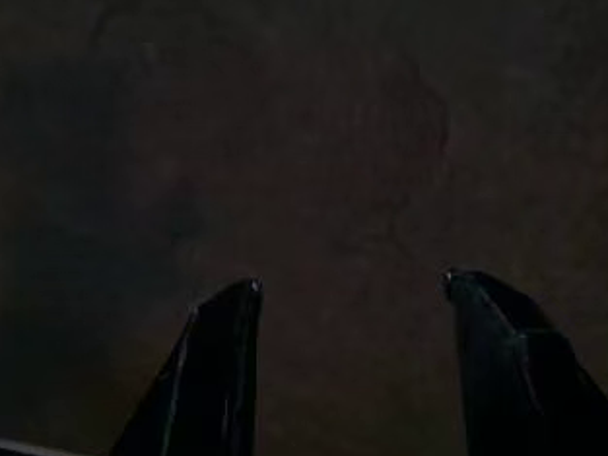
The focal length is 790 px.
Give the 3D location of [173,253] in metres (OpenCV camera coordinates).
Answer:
(-0.068, 0.012, 0.412)

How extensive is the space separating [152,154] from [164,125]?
21 millimetres

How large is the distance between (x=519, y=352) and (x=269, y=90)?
233 mm

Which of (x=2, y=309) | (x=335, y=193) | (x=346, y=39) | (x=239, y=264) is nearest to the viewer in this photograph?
(x=346, y=39)

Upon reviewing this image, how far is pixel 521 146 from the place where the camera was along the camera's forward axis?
1.028 ft

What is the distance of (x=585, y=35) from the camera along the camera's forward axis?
0.889 feet

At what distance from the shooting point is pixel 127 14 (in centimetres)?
28.8

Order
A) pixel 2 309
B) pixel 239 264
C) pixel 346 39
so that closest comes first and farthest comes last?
1. pixel 346 39
2. pixel 239 264
3. pixel 2 309

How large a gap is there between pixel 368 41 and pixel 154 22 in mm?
80

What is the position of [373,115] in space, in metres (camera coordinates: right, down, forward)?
(0.028, -0.046, 0.309)

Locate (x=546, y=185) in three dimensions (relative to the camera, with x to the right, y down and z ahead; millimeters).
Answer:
(102, -19, 330)

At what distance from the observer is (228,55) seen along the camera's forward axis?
0.296 metres

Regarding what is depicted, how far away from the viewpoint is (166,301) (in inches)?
17.92

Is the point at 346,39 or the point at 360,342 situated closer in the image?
the point at 346,39

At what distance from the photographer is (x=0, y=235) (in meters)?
0.429

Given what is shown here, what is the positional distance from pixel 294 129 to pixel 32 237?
0.182 meters

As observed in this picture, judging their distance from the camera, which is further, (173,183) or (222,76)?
(173,183)

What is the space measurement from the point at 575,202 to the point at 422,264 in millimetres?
82

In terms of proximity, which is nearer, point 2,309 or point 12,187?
point 12,187

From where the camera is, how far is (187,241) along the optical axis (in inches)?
15.74

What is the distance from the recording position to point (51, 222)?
1.339 feet

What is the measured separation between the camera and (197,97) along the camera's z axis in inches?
12.48

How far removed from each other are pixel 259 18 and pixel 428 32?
0.200 feet
